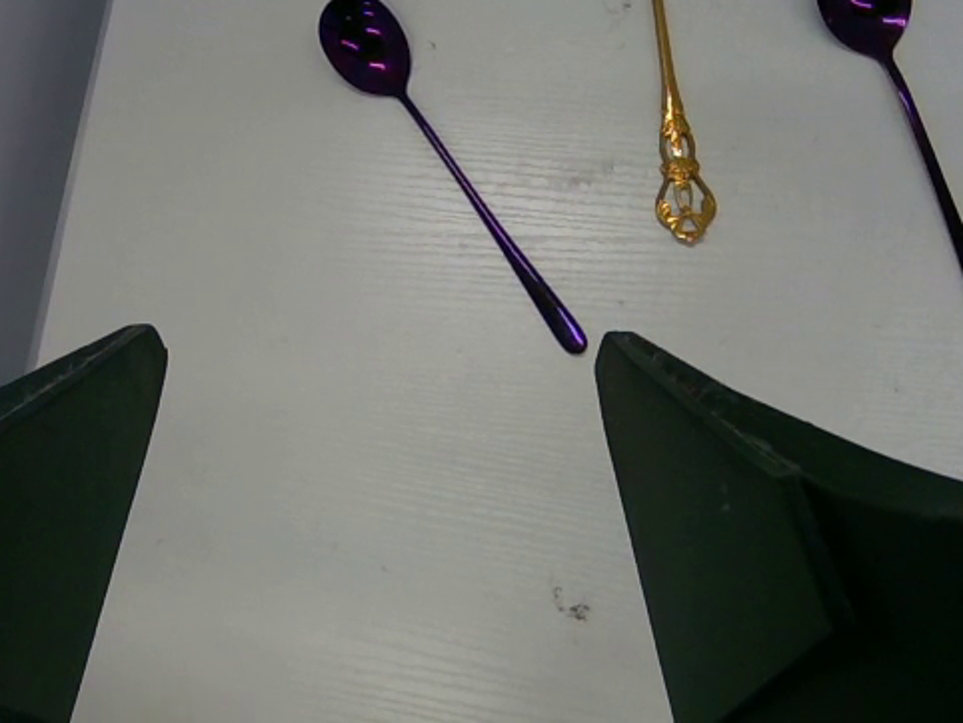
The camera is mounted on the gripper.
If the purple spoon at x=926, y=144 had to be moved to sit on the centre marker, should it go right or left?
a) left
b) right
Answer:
a
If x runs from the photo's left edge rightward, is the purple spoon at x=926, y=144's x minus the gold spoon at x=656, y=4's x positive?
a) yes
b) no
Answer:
a
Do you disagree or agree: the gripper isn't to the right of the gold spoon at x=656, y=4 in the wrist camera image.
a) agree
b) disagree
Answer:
a
